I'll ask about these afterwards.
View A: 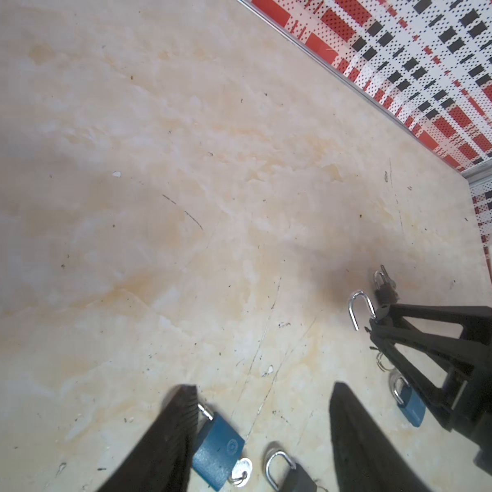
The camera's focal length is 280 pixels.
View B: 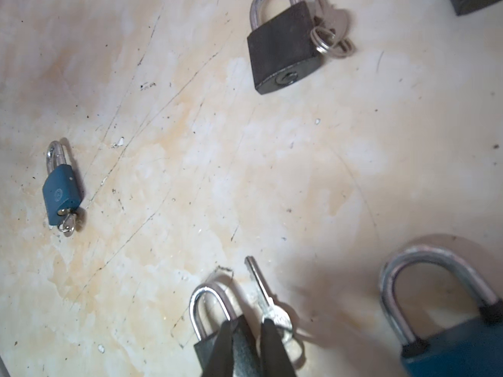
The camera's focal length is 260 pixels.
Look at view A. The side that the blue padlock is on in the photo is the right.
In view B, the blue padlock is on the left.
